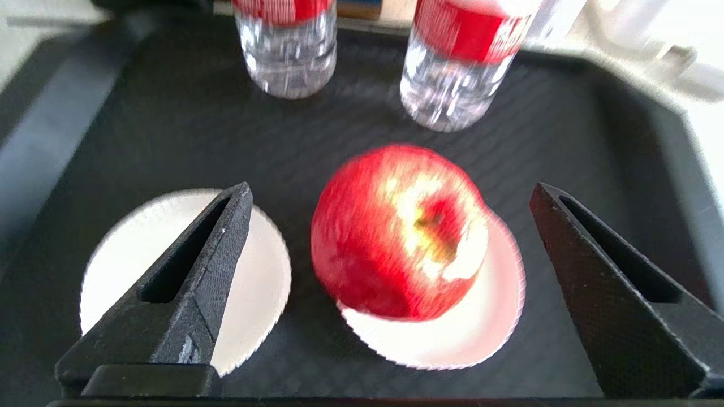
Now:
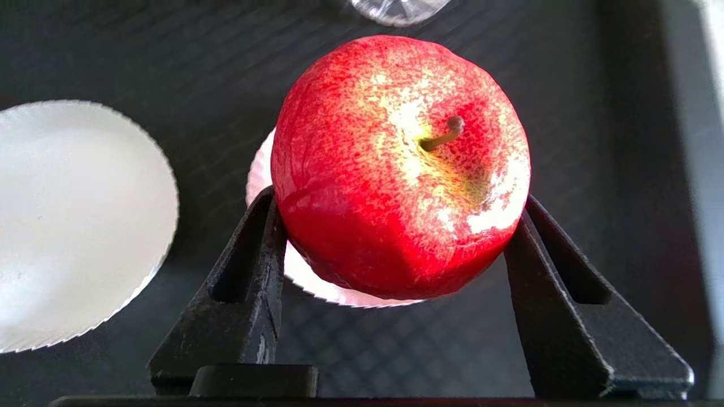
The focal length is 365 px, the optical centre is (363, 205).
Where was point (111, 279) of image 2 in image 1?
[234, 332]
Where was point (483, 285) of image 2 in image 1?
[535, 338]
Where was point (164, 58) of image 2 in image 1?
[269, 157]
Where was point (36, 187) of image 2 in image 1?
hidden
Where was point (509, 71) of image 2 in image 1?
[537, 162]
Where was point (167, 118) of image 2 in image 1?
[273, 202]
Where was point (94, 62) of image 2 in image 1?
[216, 160]
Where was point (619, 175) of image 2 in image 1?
[638, 244]
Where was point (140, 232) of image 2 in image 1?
[257, 293]
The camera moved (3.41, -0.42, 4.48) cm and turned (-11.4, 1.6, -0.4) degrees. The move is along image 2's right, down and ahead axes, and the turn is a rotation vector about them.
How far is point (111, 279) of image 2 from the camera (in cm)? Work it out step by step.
Match in image 1: (234, 332)
Lens distortion: small
With the camera's turn undone = (234, 332) rotated by (11.4, -1.6, 0.4) degrees = (228, 255)
Parallax in x = 228 − 111 = 117 px
Pixels from centre = 228 − 363 = -135 px
Depth = (focal length × move right − pixels from centre × move ahead) / parallax = (365 × 3.41 − (-135) × 4.48) / 117 = (1244.65 − (-604.8)) / 117 = 1849.45 / 117 = 15.8 cm
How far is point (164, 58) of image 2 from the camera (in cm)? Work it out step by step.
Match in image 1: (269, 157)
Lens distortion: small
With the camera's turn undone = (269, 157) rotated by (11.4, -1.6, 0.4) degrees = (254, 79)
Parallax in x = 254 − 164 = 90 px
Pixels from centre = 254 − 363 = -109 px
Depth = (focal length × move right − pixels from centre × move ahead) / parallax = (365 × 3.41 − (-109) × 4.48) / 90 = (1244.65 − (-488.32)) / 90 = 1732.97 / 90 = 19.3 cm
